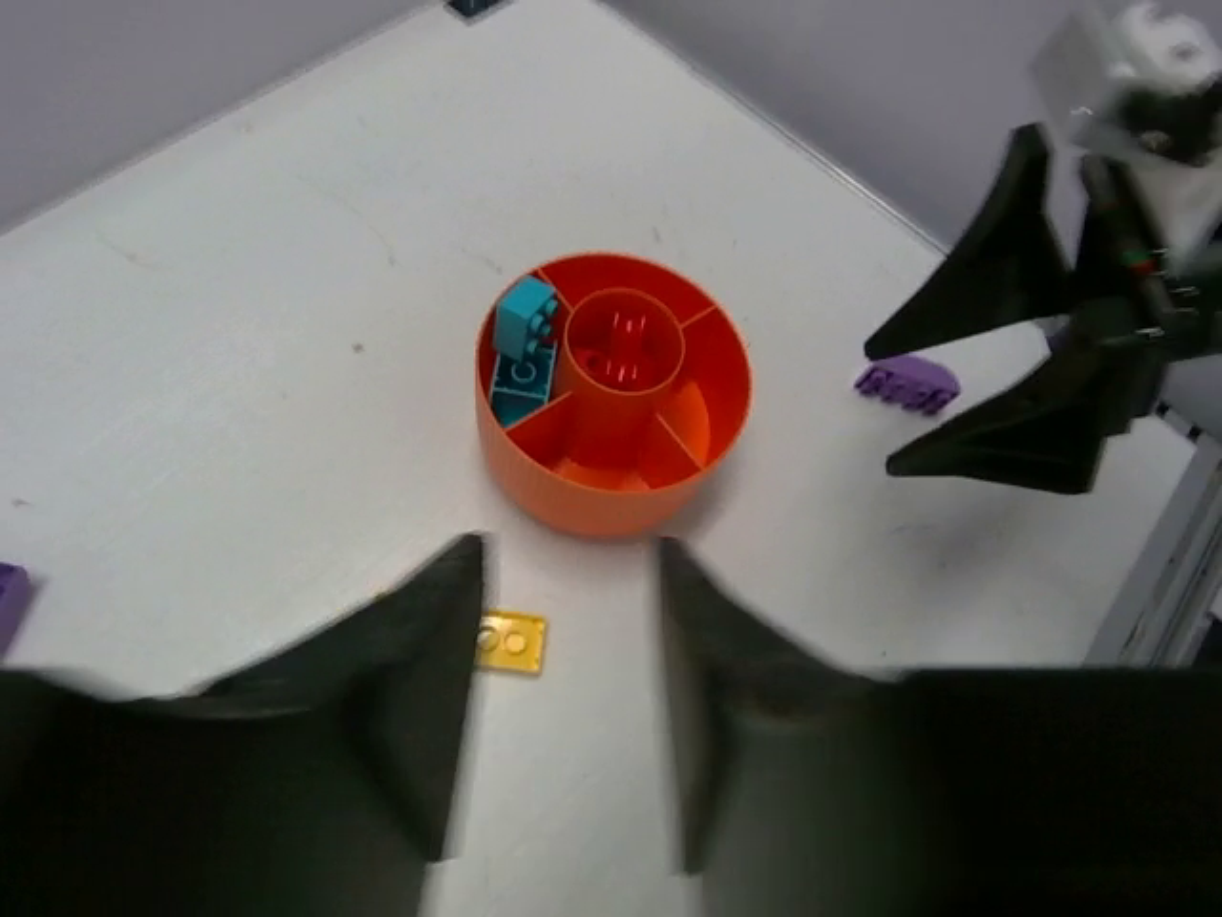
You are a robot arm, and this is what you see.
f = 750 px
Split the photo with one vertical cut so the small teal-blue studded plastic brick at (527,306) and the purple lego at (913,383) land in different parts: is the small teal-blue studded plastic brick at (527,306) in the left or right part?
left
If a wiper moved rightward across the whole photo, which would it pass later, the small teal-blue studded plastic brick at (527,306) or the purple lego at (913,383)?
the purple lego
